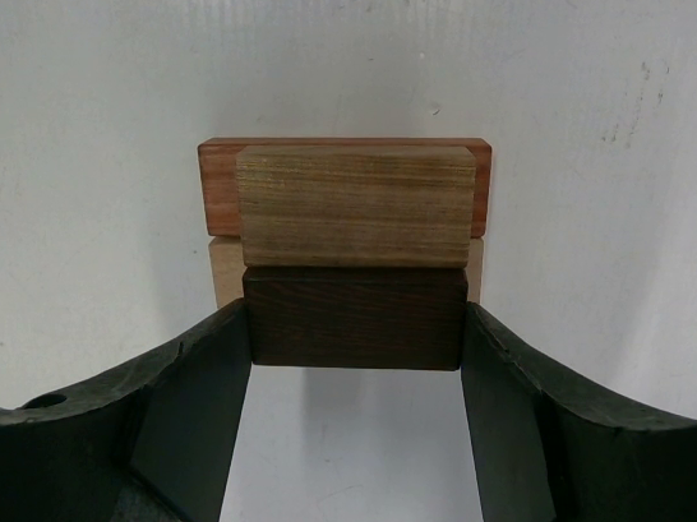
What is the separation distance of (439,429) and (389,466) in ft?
0.094

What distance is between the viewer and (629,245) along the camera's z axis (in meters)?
0.172

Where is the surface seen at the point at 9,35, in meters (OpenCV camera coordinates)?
(-0.105, -0.070, 0.157)

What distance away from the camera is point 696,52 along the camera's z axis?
0.147 metres

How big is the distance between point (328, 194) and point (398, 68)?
0.183 ft

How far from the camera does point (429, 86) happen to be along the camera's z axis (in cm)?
15.5

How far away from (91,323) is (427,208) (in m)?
0.142

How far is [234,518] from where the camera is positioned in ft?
0.762

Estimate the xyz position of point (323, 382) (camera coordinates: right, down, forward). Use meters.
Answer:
(-0.010, 0.048, 0.201)

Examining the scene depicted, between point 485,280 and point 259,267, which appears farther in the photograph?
point 485,280

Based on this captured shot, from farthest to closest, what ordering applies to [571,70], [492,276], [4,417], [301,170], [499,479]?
[492,276] > [571,70] > [301,170] > [499,479] > [4,417]

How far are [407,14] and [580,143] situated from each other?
6.9 cm

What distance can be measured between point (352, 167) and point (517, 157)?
68mm

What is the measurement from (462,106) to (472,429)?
0.319 feet

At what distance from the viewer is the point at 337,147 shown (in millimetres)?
131

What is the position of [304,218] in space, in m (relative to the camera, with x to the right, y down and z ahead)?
(-0.011, -0.011, 0.129)

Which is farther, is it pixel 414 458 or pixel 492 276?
pixel 414 458

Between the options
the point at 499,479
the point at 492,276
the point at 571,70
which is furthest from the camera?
the point at 492,276

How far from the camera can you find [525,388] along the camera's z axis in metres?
0.082

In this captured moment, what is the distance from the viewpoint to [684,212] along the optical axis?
0.545 feet

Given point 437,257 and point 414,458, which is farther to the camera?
point 414,458

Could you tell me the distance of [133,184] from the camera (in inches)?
6.84

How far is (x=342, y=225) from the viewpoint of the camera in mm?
129
